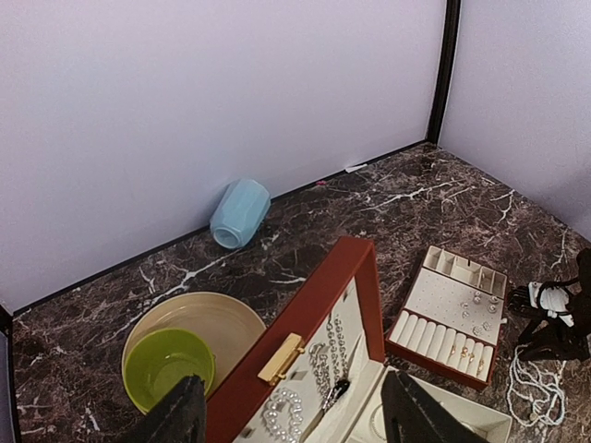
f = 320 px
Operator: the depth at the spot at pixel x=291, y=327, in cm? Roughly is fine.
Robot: 18
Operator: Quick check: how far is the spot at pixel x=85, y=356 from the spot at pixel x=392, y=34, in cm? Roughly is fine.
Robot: 86
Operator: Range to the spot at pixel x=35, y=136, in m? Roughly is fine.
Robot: 0.34
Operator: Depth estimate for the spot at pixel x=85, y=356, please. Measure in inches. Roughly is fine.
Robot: 15
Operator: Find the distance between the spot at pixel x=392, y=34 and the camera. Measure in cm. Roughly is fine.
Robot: 61
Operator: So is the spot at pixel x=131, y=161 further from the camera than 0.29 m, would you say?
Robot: yes
